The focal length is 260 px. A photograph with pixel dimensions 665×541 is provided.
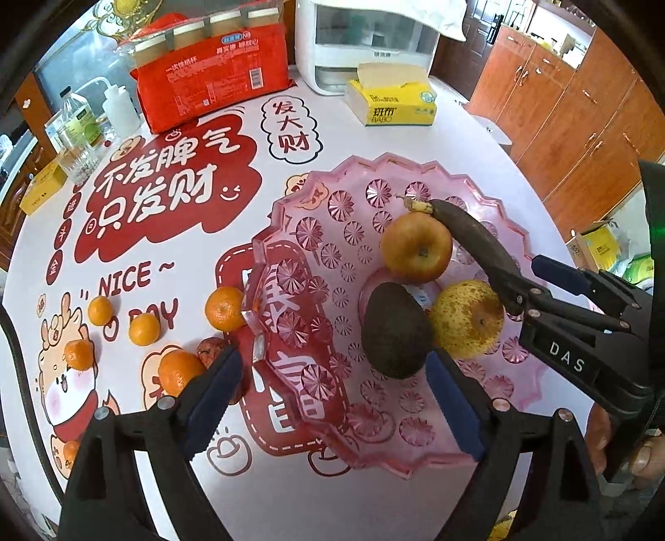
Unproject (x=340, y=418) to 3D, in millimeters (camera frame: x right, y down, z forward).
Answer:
(6, 89, 151)

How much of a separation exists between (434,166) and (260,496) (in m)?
0.357

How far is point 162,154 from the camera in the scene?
313mm

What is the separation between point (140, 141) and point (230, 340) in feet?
1.437

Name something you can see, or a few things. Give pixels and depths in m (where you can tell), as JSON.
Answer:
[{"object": "white appliance", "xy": [366, 45]}, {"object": "yellow tissue box", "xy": [393, 101], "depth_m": 0.313}, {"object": "dark avocado", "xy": [394, 331], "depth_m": 0.178}, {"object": "blackened banana", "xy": [473, 241], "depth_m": 0.207}, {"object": "red-yellow apple", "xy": [416, 245], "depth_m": 0.199}, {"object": "pink plastic fruit tray", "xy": [332, 400], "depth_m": 0.162}]

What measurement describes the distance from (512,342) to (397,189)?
0.613 feet

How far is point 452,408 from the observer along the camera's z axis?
0.084m

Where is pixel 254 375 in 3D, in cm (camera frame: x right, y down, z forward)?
(-6.6, 8.2, 20.7)

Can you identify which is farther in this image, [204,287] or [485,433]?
[204,287]

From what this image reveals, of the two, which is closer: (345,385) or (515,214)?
(345,385)

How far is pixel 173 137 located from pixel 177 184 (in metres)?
0.146

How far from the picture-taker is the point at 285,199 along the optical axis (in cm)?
19.4

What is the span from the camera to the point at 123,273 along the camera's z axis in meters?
0.232

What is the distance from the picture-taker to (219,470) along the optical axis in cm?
16.8

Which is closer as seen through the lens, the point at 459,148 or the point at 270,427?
the point at 270,427

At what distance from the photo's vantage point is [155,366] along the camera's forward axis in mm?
199

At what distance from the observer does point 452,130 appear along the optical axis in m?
0.372

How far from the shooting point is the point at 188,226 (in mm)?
260
